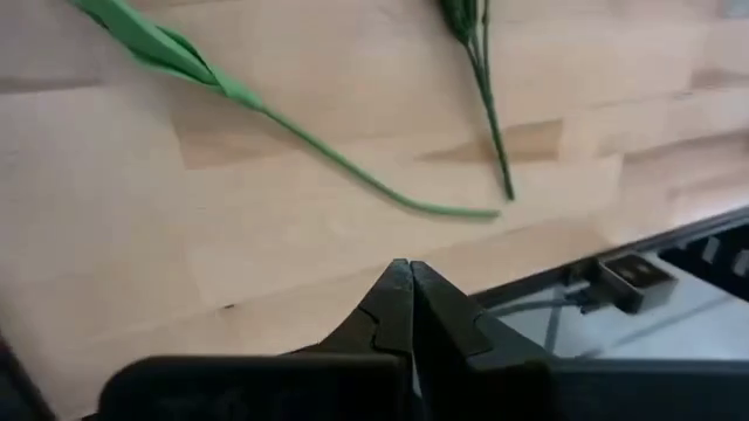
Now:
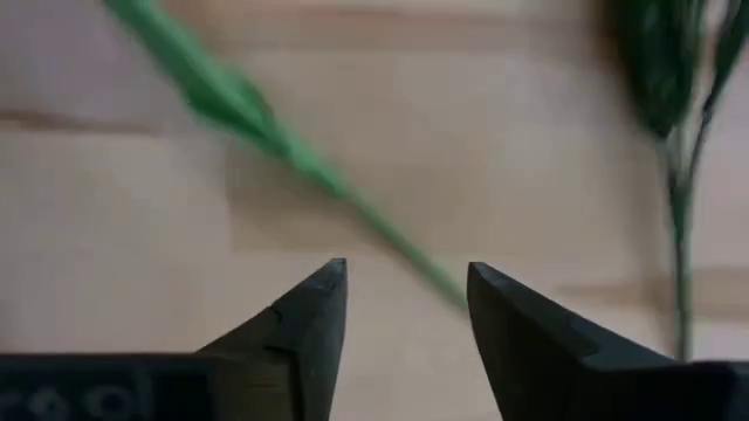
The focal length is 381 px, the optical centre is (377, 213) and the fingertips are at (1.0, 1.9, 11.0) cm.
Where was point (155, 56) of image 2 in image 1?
[91, 20]
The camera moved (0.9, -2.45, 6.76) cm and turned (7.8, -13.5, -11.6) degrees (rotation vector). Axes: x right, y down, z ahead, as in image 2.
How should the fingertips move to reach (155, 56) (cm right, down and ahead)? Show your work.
Match in image 1: (91, 20)
Lens distortion: small
Corrected for the turn = (91, 20) rotated by (-7.8, 13.5, 11.6) degrees = (254, 64)
Shift in x = 254 - 155 = 99 px
Pixels from centre = 254 - 377 = -123 px
Depth = (focal length × move right - pixels from centre × move ahead) / shift = (381 × 0.9 - (-123) × 6.76) / 99 = (342.9 - (-831.48)) / 99 = 1174.38 / 99 = 11.9 cm
Right of the camera = (x - centre x) × depth / focal length = (155 - 377) × 11.9 / 381 = -6.9 cm
Down from the camera = (y - centre y) × depth / focal length = (56 - 213) × 11.9 / 381 = -4.9 cm
Offset = (right, down, depth) - fingertips = (-6.9, -4.9, 11.9) - (1.0, 1.9, 11.0) = (-7.9, -6.8, 0.9) cm
Would closing now pinch that exact spot? no
